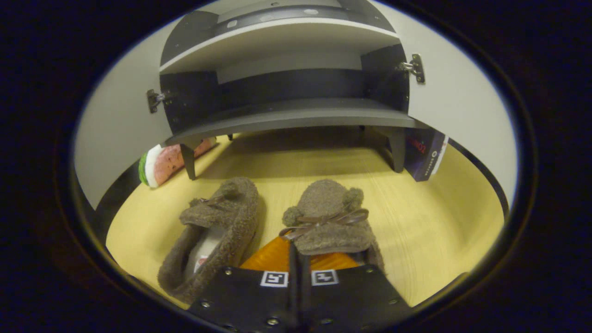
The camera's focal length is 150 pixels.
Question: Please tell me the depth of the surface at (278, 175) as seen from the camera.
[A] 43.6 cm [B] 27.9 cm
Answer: [B] 27.9 cm

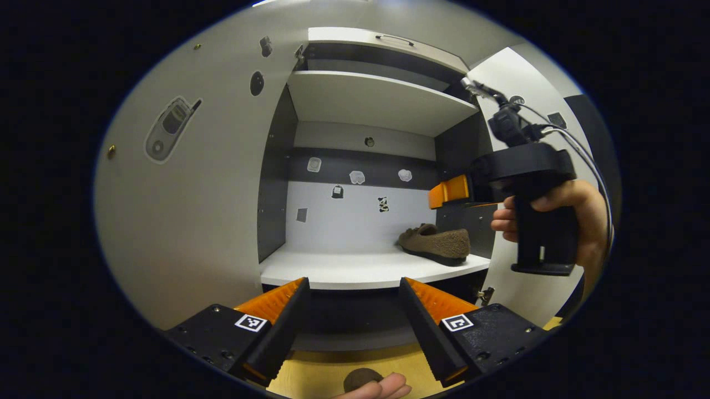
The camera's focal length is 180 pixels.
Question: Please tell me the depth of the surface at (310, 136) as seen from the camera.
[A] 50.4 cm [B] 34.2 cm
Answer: [A] 50.4 cm

